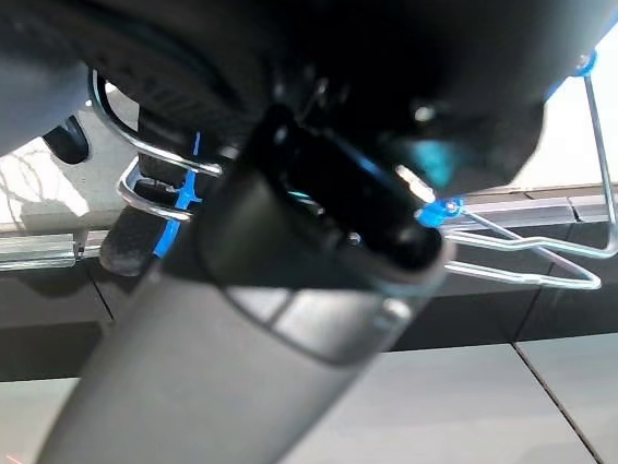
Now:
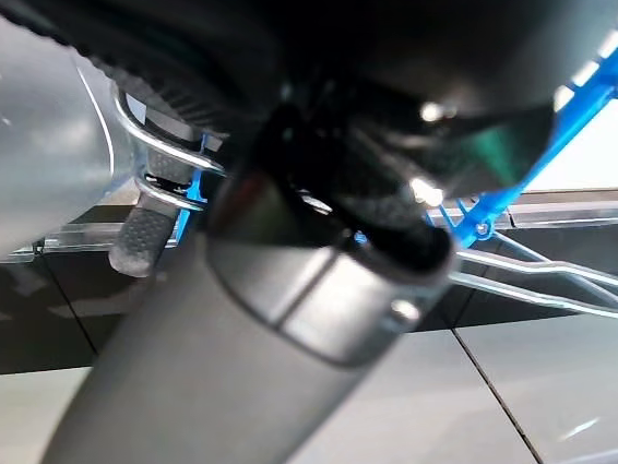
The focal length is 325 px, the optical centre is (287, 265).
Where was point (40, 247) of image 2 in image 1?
[81, 252]
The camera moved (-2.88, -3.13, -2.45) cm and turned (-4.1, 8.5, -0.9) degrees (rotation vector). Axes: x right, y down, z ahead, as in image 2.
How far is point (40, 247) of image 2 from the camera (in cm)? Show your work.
Match in image 1: (81, 252)
Lens distortion: small
With the camera's turn undone = (81, 252) rotated by (4.1, -8.5, 0.9) degrees = (5, 222)
Parallax in x = 5 - 40 = -35 px
Pixels from centre = 5 - 287 = -282 px
Depth = (focal length · move right - pixels from centre · move ahead) / parallax = (325 · (-2.88) - (-282) · (-2.45)) / (-35) = (-936 - 690.9) / (-35) = -1626.9 / (-35) = 46.5 cm
